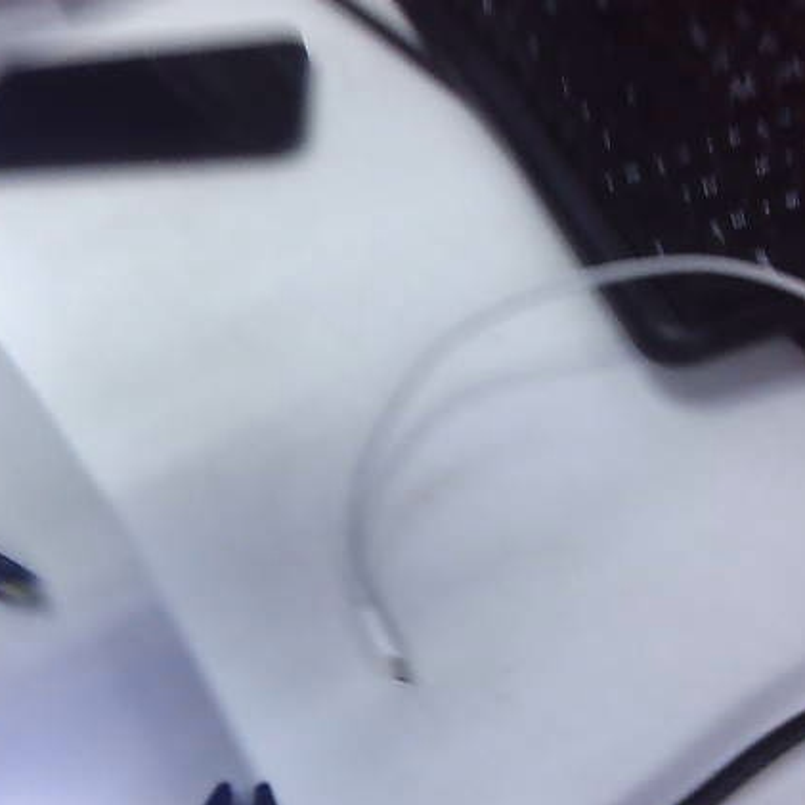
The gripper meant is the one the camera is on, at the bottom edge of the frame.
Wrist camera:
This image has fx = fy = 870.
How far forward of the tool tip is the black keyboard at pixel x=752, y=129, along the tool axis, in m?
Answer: Around 0.285 metres to go.
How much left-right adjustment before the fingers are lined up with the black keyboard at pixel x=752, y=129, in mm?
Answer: About 164 millimetres right.
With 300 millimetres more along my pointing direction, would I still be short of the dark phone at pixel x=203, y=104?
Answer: Yes.
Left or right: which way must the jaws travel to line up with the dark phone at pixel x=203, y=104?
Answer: Left for the dark phone at pixel x=203, y=104.
